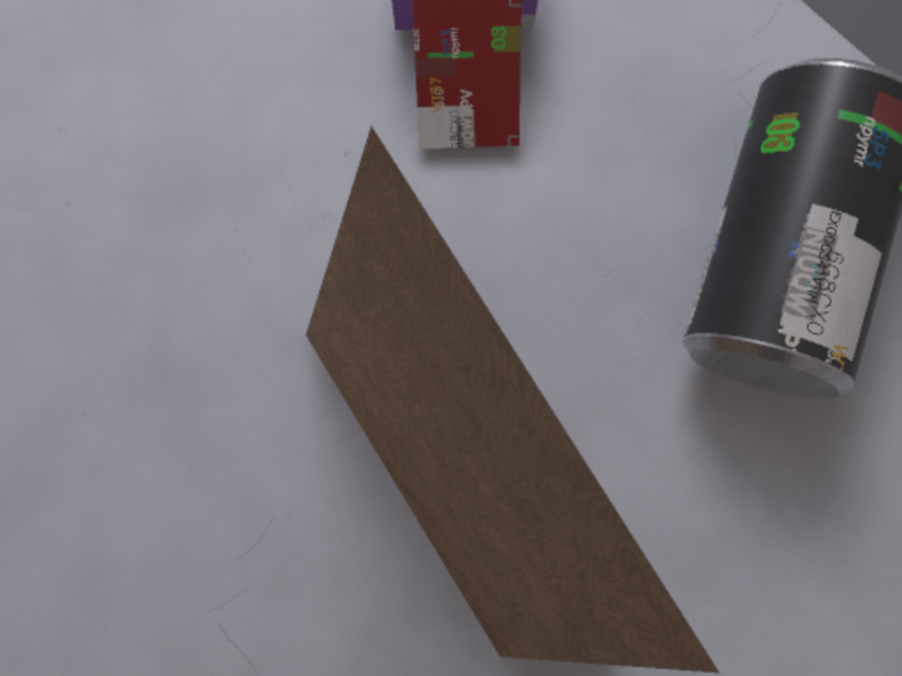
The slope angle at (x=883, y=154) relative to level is 22 deg.
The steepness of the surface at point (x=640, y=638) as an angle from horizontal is 74 deg.
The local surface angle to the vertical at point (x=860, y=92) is 85 deg.
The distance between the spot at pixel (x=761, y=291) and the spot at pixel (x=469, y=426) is 133 mm.
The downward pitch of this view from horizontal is 81 deg.
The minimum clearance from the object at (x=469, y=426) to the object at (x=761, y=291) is 78 mm.
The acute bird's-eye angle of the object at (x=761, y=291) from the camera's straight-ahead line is 19 deg.
